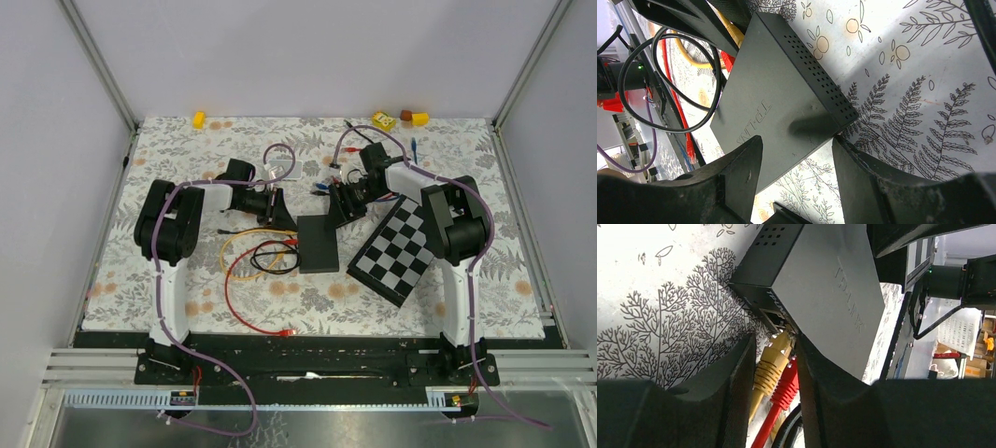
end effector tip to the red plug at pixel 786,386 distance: 3.1 centimetres.
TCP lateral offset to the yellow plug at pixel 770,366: 0.2 centimetres to the left.
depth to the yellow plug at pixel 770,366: 13.9 centimetres.
